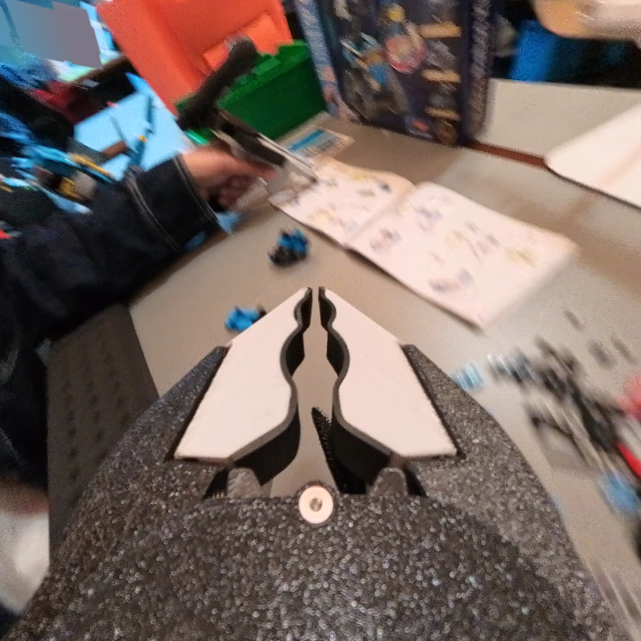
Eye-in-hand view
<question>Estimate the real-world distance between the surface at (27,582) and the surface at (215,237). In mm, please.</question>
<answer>406</answer>
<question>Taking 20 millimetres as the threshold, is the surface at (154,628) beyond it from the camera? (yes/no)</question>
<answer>Yes</answer>
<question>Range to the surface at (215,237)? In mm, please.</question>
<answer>447</answer>
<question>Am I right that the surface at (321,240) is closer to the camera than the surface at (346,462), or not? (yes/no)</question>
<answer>No</answer>
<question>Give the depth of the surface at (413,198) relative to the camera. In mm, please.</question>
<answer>341</answer>
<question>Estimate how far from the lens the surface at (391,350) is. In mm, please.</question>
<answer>93</answer>
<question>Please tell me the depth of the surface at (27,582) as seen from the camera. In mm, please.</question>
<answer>228</answer>
